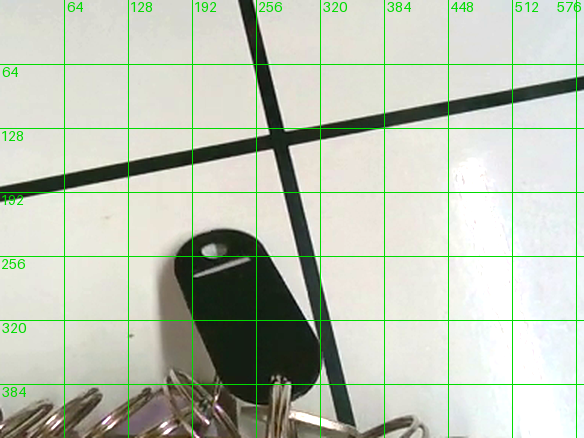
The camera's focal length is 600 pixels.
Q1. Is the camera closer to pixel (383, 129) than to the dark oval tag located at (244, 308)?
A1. Nope.

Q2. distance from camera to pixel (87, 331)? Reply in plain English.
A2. Roughly 13.8 cm.

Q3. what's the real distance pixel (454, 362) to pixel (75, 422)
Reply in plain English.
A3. approx 8.9 cm

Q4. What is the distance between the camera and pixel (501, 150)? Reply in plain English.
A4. Roughly 16.0 cm.

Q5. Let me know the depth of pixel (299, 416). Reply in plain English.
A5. 13.6 cm from the camera.

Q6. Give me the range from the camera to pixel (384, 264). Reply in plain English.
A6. The depth is 15.0 cm.

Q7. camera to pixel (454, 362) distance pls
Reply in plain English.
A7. 14.6 cm.

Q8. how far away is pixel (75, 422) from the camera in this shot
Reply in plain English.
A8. Estimated at 12.4 cm.

